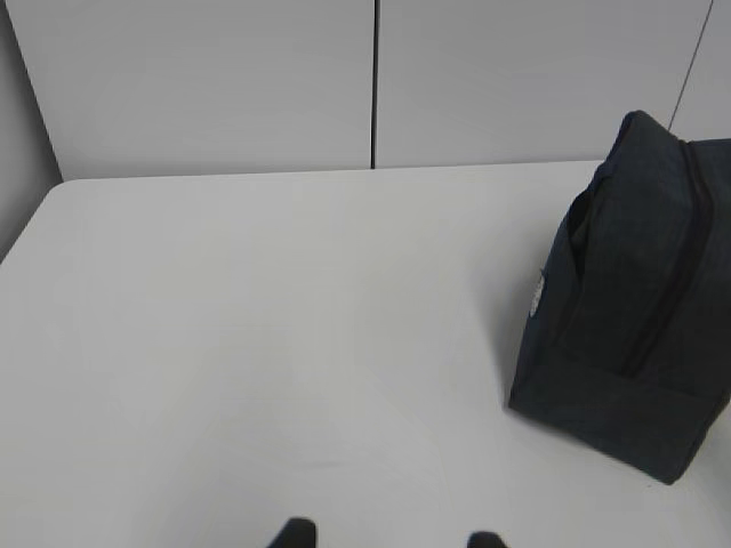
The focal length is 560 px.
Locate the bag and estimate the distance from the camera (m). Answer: (628, 309), 0.312 metres
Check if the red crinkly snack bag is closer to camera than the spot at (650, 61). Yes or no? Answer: no red crinkly snack bag in this image
